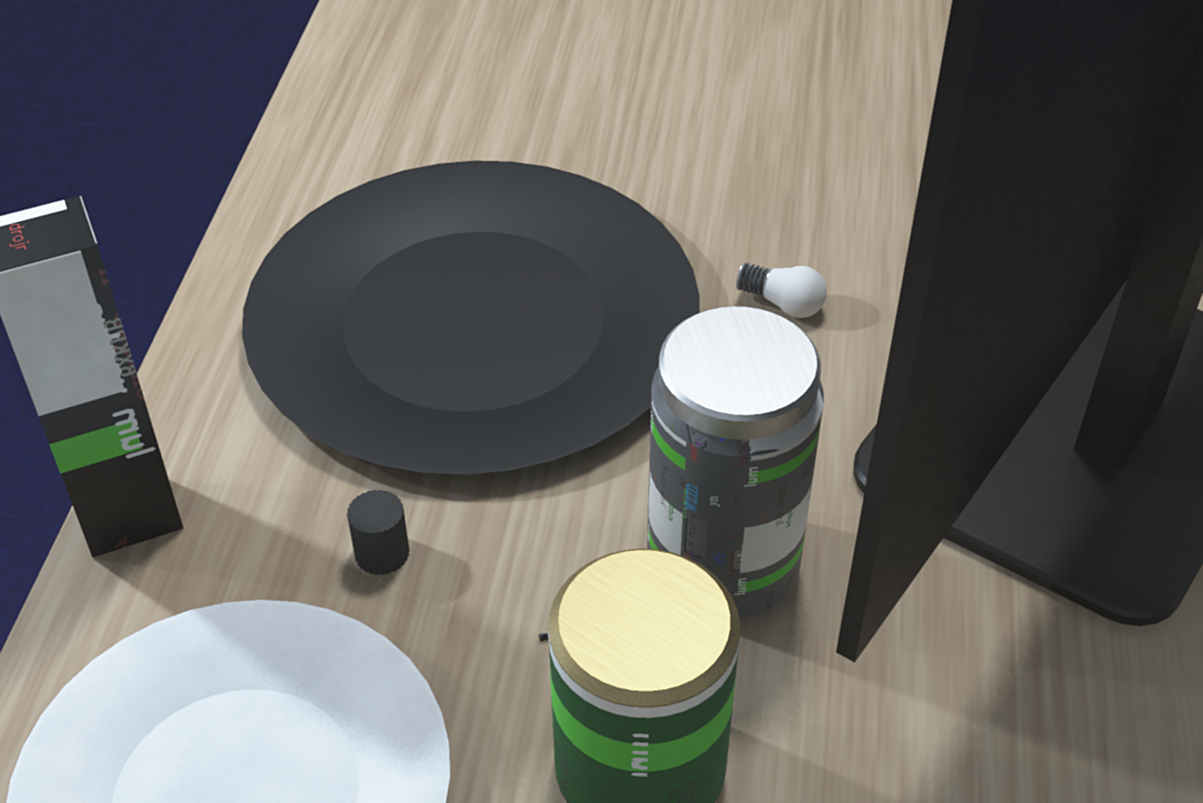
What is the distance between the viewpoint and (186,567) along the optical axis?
2.532 feet

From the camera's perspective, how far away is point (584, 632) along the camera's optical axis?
2.005 feet

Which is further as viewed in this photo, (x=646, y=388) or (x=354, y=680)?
(x=646, y=388)

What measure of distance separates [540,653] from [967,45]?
41.3 cm

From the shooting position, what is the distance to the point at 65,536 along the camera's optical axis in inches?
30.91

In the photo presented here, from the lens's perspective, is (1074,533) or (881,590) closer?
(881,590)

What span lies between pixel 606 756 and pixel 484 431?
23.8 cm

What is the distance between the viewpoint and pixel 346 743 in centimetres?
70.0

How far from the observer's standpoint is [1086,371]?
2.778 ft

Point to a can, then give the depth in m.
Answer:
(642,680), 0.596 m

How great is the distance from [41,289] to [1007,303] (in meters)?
0.385

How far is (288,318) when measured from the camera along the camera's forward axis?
87.5cm

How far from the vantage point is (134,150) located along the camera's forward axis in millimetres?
2115

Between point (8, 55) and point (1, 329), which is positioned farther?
point (8, 55)

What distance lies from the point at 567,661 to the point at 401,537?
17.9cm

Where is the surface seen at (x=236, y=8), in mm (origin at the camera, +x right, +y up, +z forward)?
(-535, 575, 2347)

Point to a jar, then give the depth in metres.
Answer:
[735, 449], 0.661 metres

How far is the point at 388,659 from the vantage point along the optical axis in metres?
0.715

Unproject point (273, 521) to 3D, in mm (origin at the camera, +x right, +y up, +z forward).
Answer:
(-162, -59, 791)
